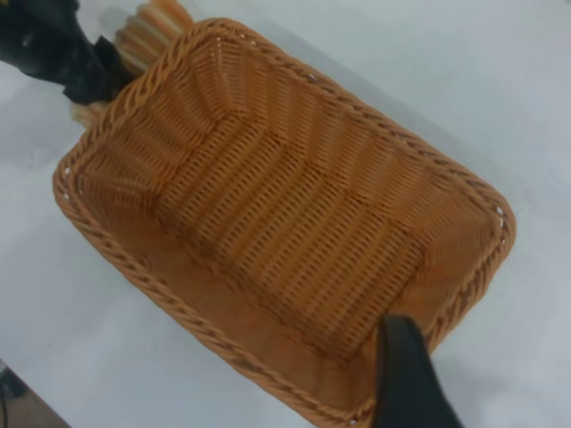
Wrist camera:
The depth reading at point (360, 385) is 37 centimetres.
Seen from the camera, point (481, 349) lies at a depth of 43 centimetres.
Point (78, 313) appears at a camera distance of 46 centimetres.
